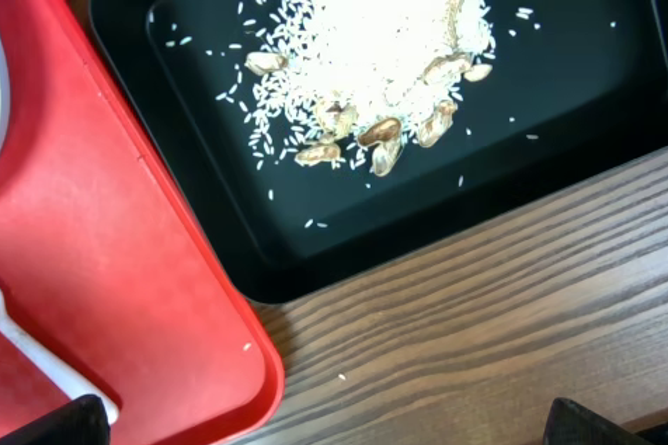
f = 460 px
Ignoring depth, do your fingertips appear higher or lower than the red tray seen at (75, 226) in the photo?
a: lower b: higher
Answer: a
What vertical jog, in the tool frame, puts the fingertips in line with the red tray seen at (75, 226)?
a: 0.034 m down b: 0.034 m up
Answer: a
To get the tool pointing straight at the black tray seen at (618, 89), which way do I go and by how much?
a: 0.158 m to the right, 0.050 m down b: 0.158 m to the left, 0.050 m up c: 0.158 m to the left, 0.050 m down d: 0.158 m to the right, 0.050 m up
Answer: d
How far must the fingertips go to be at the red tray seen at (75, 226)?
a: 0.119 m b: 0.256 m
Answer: b
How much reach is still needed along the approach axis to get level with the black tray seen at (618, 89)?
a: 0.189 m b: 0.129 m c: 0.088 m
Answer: a
